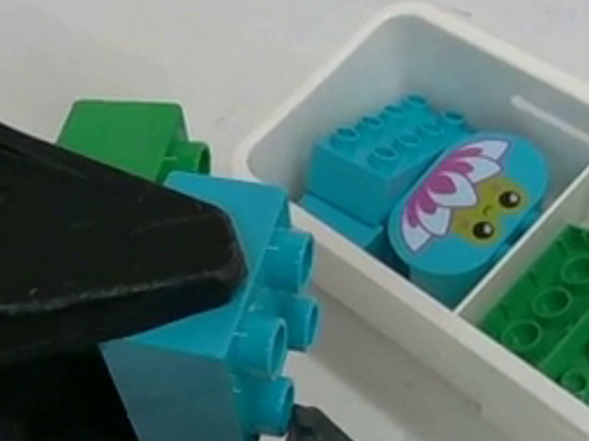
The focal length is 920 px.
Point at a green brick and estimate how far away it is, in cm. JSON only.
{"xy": [139, 139], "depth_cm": 14.6}
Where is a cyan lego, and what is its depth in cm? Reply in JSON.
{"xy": [370, 162], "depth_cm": 31.1}
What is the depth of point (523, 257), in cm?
30.3
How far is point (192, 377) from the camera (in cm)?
12.7
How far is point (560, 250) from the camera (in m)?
0.32
